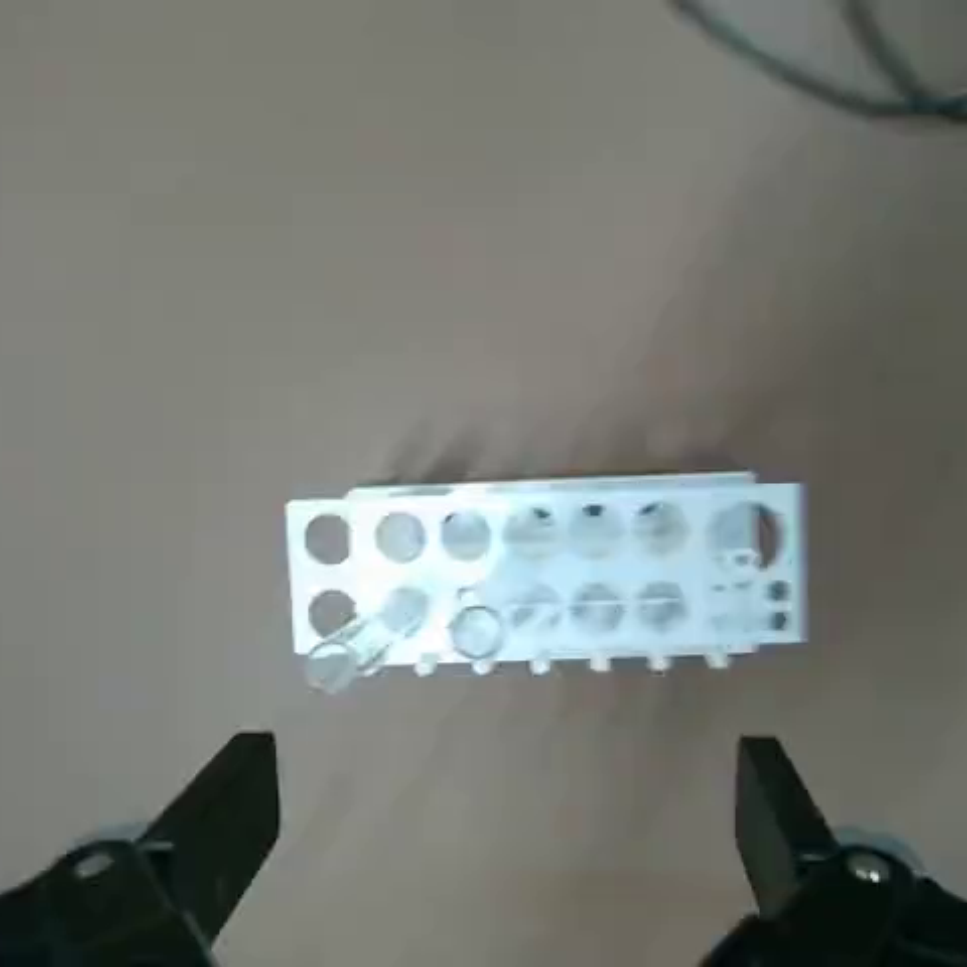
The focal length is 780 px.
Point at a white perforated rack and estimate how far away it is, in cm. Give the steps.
Pixel: (544, 571)
Edges: (291, 593), (804, 561)
Size in the image = √((804 - 291)² + (593 - 561)²) = 514 px
True size ≈ 22.5 cm
Depth = focal length × true size / size in the image = 780 × 22.5 / 514 = 34.1 cm
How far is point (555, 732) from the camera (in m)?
0.44
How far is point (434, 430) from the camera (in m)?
0.43
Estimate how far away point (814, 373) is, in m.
0.42
